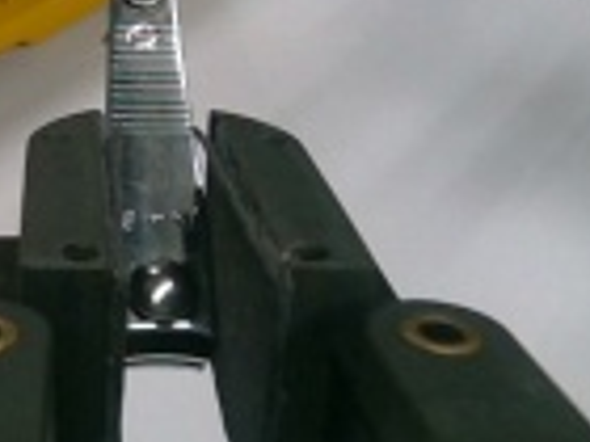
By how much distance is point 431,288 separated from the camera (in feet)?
1.31

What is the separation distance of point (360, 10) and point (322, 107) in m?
0.08

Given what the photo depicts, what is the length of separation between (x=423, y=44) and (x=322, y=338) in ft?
1.44

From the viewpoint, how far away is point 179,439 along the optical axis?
0.32 metres

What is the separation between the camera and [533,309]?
0.41 m

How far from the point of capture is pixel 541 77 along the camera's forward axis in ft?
1.67

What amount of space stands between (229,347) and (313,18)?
0.42 m

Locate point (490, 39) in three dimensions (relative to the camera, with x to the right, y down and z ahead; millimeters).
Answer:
(100, -97, 519)

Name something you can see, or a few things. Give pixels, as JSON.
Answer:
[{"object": "silver nail clipper", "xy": [149, 128]}]

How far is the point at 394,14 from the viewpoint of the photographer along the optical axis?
1.679 ft

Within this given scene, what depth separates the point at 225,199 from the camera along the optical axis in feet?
0.30

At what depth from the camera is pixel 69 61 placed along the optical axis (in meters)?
0.42

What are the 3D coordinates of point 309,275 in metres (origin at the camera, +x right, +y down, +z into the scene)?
(0.001, 0.004, 0.078)

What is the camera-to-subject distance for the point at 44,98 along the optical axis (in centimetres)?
39.8
